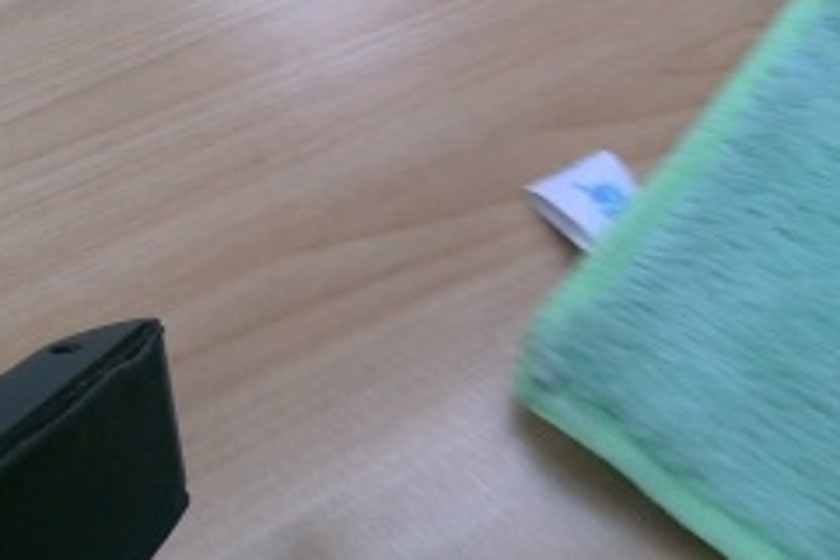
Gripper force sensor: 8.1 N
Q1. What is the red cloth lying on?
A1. The cloth is green; it's on a wooden surface.

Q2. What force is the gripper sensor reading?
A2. The gripper force sensor reads 8.1 N.

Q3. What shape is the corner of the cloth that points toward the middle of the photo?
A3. The corner is slightly rounded.

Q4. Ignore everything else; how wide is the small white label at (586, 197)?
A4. Approx. 1.4 centimeters.

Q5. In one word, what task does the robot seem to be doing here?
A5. Wiping

